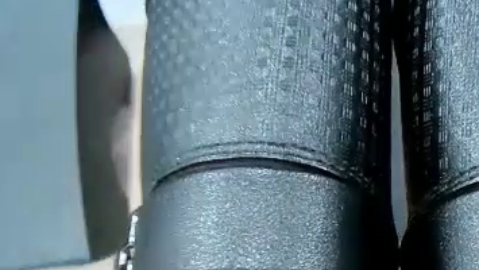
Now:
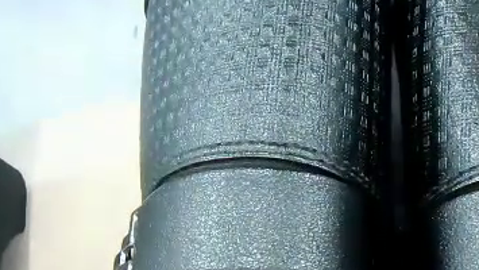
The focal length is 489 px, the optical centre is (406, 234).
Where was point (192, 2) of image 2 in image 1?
moved
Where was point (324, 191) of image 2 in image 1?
moved
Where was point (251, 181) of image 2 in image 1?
moved
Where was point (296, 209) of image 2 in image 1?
moved
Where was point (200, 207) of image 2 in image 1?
moved
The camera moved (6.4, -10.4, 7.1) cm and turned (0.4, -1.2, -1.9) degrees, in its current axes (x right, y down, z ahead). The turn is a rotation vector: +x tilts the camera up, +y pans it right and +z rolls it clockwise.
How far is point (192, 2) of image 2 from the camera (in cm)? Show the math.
In image 1: it moved, so can't triangulate
Estimated depth: about 10.1 cm
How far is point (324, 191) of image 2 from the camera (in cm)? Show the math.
In image 1: it moved, so can't triangulate
Estimated depth: about 10.0 cm
